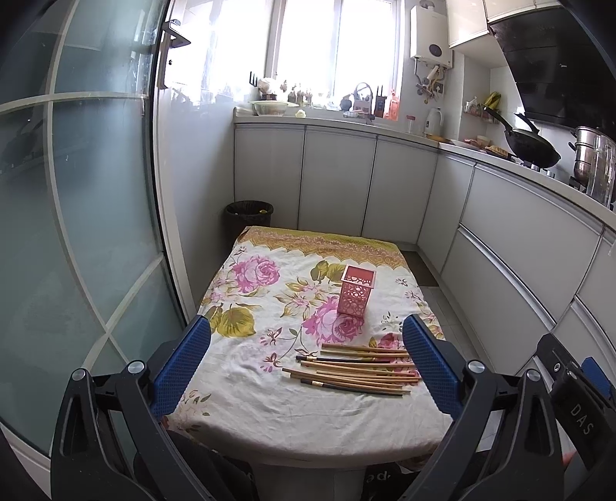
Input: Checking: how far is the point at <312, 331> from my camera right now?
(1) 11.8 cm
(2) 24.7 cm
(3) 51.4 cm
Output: 3
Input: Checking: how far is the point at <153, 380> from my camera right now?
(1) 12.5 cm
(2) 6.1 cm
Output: 2
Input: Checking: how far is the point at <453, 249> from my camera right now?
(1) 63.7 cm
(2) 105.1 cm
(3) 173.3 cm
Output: 2
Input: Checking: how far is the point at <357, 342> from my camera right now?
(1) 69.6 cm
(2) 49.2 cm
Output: 2
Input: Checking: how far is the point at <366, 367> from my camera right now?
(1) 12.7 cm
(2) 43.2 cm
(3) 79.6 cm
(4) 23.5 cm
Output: 2
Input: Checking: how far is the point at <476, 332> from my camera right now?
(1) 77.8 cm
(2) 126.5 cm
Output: 1
